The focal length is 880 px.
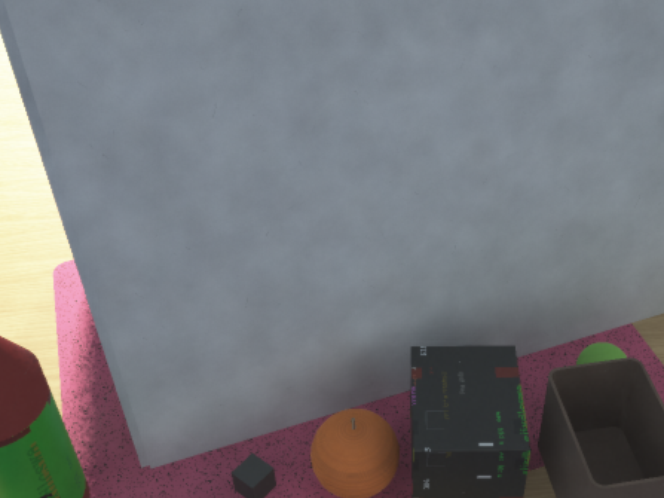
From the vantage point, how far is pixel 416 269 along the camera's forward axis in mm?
634

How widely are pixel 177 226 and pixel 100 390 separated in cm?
25.4

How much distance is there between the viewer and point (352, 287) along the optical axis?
625 mm

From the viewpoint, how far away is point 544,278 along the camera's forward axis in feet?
2.25

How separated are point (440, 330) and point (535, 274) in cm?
8.7

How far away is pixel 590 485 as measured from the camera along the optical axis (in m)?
0.56

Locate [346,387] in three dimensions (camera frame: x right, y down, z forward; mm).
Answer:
(12, 108, 693)

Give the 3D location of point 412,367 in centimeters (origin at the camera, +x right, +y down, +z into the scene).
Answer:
(5.8, 8.6, 63.4)

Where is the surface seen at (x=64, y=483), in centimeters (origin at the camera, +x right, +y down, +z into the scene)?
(-18.2, 16.0, 62.1)

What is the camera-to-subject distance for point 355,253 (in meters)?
0.60

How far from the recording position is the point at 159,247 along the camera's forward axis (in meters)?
0.55

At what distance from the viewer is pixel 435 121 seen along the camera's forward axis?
55.4 centimetres

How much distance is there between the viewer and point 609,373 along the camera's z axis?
0.63 meters

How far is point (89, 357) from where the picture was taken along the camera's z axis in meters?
0.77
